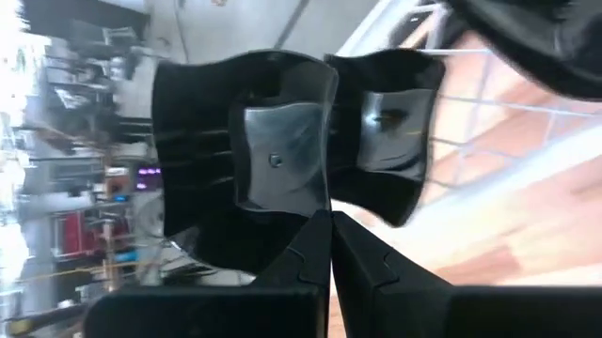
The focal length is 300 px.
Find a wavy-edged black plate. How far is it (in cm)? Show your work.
Position in the image: (246, 160)
Endpoints: (236, 269), (247, 53)
Span in pixels = sqrt((247 - 236)^2 + (269 - 53)^2) = 216 px
Real span: about 9.0 cm
Distance from the camera = focal length * real span / span in pixels = 300 * 9.0 / 216 = 12.5 cm
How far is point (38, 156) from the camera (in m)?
3.467
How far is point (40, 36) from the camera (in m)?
3.355
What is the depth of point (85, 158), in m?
3.665
